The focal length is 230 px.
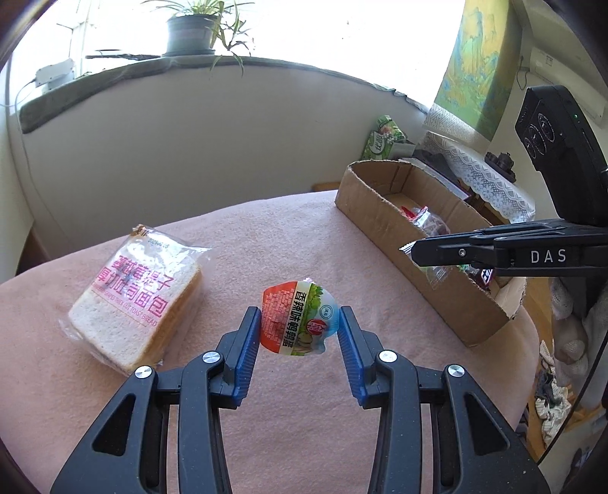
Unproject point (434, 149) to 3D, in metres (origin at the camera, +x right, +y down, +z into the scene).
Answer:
(0.713, -0.544, 1.001)

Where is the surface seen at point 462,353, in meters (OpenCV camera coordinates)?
(0.165, 0.102, 0.179)

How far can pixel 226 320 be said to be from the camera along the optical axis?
17.2cm

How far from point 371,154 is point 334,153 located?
0.163 meters

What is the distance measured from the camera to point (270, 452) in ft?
0.358

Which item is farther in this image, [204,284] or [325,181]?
[325,181]

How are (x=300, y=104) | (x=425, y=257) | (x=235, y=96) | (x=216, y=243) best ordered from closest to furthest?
(x=425, y=257) → (x=216, y=243) → (x=235, y=96) → (x=300, y=104)

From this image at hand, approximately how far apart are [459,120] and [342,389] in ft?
5.118

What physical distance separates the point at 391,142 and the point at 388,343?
0.779 metres

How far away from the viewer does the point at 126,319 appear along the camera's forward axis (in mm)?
115

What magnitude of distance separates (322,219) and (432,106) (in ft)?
3.389

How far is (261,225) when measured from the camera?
25.3cm

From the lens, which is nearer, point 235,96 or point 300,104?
point 235,96

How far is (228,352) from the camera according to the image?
81 millimetres

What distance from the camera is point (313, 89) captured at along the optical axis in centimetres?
57.2

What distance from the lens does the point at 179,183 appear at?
0.561 m

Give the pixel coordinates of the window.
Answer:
[342,34]

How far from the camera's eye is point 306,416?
13.2 centimetres
